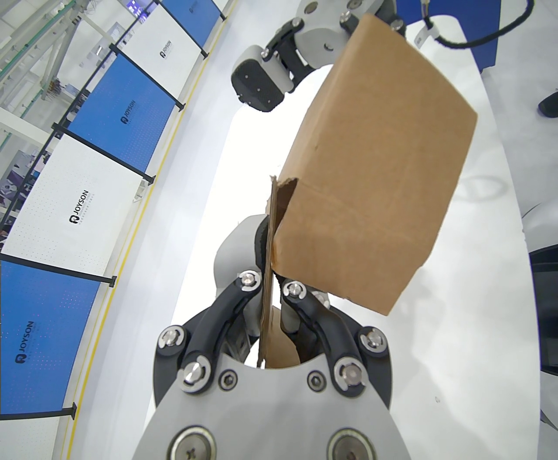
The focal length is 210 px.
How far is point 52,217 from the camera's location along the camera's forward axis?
1.891 meters

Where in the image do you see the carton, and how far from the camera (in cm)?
(375, 173), 9.5 cm

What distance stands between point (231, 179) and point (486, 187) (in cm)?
49.5

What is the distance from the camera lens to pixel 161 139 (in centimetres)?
281.1

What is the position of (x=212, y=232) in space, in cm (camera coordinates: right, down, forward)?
(-14.4, -0.5, 52.1)

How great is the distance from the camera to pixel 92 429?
155.9 cm

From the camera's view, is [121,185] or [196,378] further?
[121,185]

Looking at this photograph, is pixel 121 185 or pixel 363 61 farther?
pixel 121 185

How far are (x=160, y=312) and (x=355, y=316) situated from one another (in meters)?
1.699

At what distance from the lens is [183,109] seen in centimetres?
308.5

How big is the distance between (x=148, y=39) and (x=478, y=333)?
13.802 ft

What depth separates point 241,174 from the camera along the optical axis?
1.764 ft

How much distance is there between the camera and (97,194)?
220.5 cm

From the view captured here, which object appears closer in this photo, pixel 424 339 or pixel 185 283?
pixel 424 339

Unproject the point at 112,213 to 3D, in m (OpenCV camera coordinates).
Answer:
(-1.784, -0.240, 2.301)

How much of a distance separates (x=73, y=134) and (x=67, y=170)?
0.407 meters

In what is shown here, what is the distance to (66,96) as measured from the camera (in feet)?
12.777

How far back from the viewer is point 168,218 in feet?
6.809
